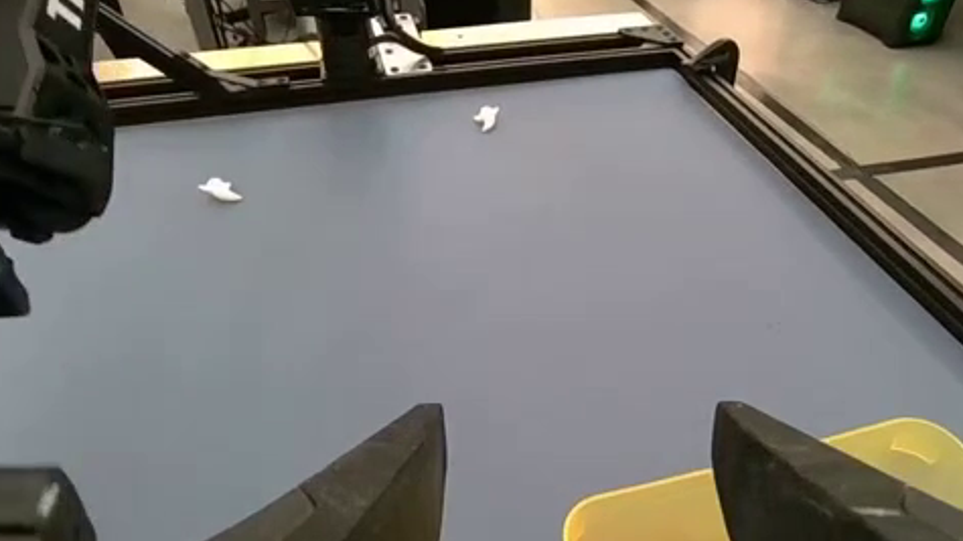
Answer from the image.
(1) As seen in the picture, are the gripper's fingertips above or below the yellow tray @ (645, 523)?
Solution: above
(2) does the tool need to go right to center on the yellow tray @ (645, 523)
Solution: yep
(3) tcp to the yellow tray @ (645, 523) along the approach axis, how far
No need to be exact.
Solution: about 0.15m
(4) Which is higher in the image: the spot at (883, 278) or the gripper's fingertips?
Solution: the spot at (883, 278)
